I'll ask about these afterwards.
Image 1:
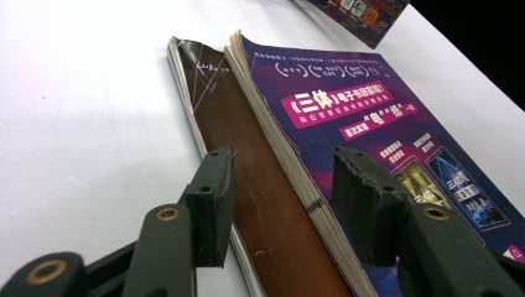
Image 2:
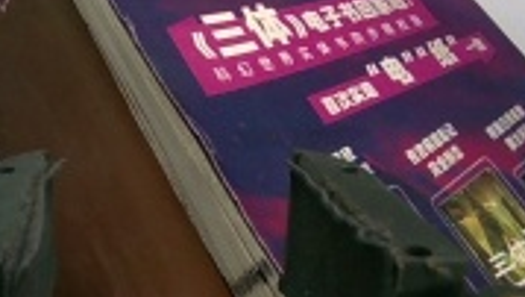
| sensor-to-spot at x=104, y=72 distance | 16.8 centimetres |
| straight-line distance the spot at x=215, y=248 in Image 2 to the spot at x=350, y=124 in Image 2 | 5.9 centimetres |
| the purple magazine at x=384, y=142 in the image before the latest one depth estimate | 19.4 centimetres |
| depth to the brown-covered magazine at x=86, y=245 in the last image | 13.4 centimetres |
